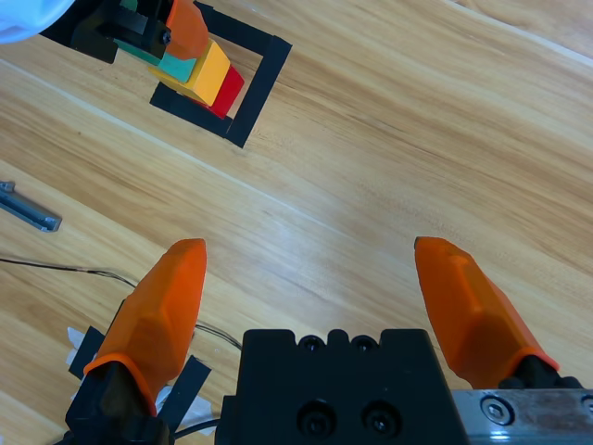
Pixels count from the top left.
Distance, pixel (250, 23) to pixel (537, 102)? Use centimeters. Roughly 25.8 cm.
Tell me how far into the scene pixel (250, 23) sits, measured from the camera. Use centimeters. Roughly 32.7 cm from the viewpoint.
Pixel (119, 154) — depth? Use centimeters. Roughly 35.1 cm from the viewpoint.
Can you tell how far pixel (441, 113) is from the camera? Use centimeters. It's roughly 31.1 cm from the lens.
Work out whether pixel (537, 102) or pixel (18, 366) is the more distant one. Pixel (18, 366) is the more distant one.
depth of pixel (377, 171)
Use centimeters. Close to 32.1 cm.
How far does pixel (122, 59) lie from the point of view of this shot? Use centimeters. Estimated at 34.4 cm.
